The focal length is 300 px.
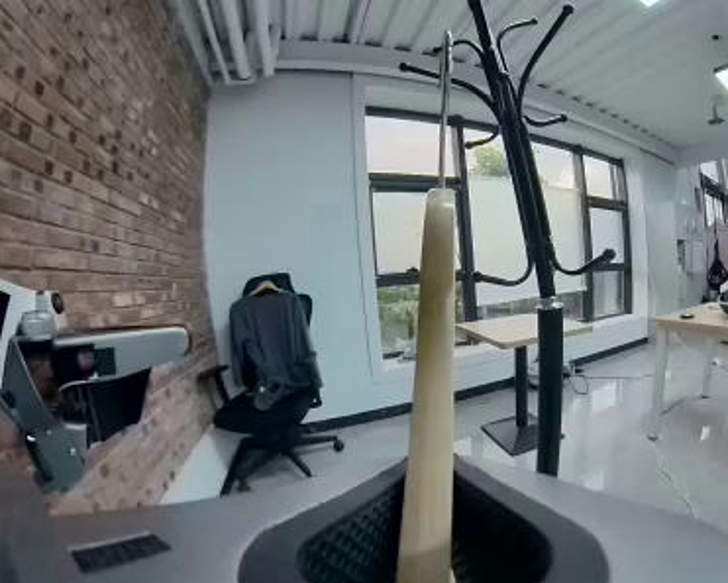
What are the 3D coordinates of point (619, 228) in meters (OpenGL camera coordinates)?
(3.399, 0.915, -3.040)

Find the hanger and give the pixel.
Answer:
(432, 446)

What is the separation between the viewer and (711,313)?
0.994m

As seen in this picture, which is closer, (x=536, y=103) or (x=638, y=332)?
(x=536, y=103)

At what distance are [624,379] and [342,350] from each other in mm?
2618

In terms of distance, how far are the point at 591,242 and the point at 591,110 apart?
5.227ft

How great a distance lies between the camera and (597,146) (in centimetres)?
281.5

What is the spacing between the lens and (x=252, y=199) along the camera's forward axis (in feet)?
6.568

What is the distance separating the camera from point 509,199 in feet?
8.898

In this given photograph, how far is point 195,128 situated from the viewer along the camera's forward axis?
171.7 cm

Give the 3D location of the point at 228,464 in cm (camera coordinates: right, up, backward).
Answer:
(-84.1, -99.4, -160.4)

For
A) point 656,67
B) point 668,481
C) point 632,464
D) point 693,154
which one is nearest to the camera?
point 668,481

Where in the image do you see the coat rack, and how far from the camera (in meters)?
(522, 189), 0.482 meters

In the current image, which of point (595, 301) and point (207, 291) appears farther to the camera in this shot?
point (595, 301)

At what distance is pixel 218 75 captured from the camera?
188.9 cm

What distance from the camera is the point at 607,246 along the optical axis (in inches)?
118.30

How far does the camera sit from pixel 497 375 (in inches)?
94.76

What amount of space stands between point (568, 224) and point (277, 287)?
123.63 inches

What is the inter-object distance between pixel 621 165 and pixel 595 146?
2.294 feet
